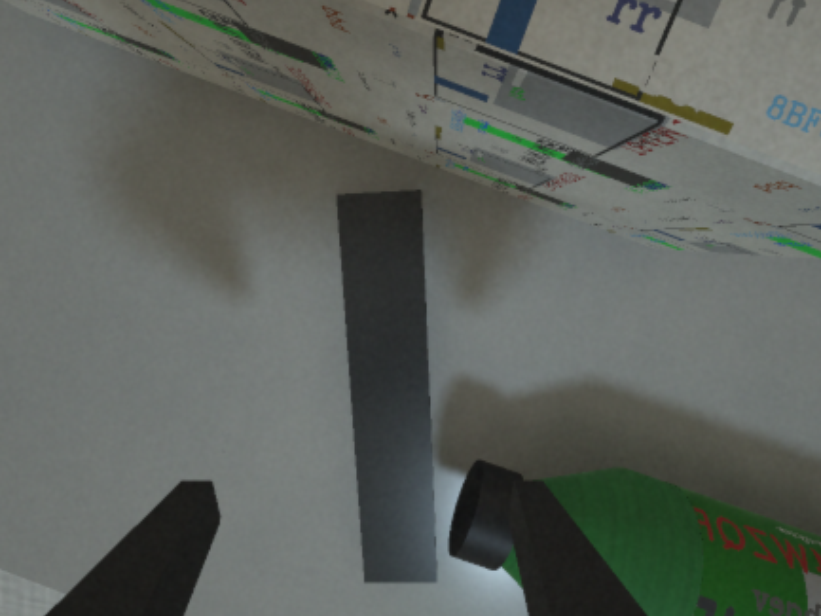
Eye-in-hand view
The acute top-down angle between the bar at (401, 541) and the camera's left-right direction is 87°.
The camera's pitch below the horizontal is 82°.
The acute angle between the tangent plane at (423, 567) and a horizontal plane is 0°.
